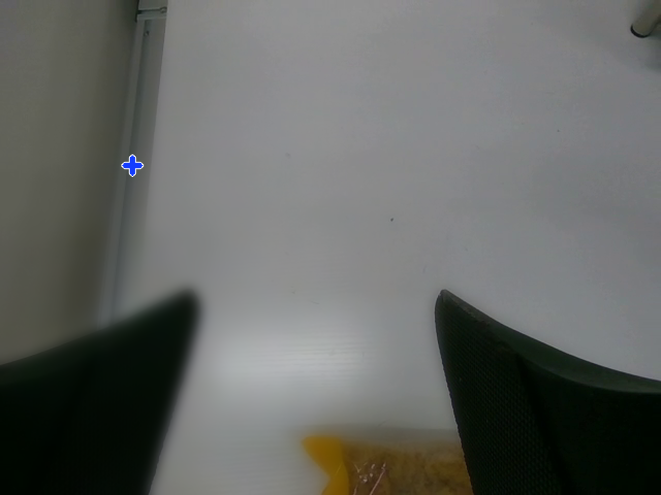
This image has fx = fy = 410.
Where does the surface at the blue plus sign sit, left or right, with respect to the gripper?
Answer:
Left
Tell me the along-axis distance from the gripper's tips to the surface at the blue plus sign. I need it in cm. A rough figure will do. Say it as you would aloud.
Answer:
Twenty-nine centimetres
